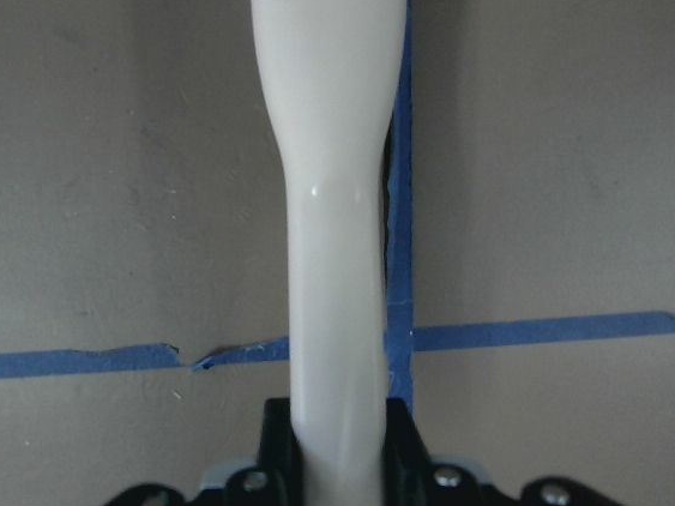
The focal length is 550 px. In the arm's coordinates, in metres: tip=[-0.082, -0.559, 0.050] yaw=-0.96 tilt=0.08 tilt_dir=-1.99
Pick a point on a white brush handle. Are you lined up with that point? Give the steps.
White brush handle: pixel (327, 0)
Where the gripper would land: (336, 436)
Gap right in the image ≈ -0.001 m
Gap up in the image ≈ 0.119 m
Image right, in the arm's axes = (cos(yaw), sin(yaw)) = (cos(-0.96), sin(-0.96)) = (0.574, -0.819)
Image up, in the arm's axes = (-sin(yaw), cos(yaw)) = (0.819, 0.574)
Move = gap right * image right + gap up * image up = -0.001 * (0.574, -0.819) + 0.119 * (0.819, 0.574) = (0.097, 0.069) m
New position = tip + move = (-0.082, -0.559) + (0.097, 0.069) = (0.015, -0.490) m
Distance to move = sqrt(0.097^2 + 0.069^2) = 0.119 m
Lined up (within 0.02 m)? 0.119 >= 0.02, so no
